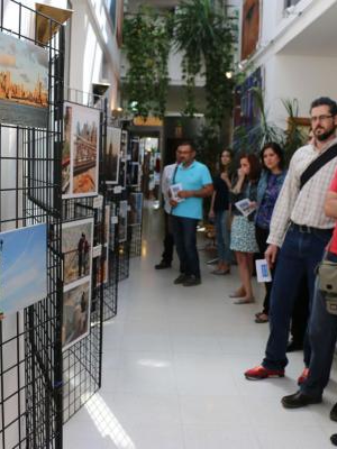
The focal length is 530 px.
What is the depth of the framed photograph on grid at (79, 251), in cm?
251.0
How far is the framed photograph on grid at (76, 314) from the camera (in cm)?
258.8
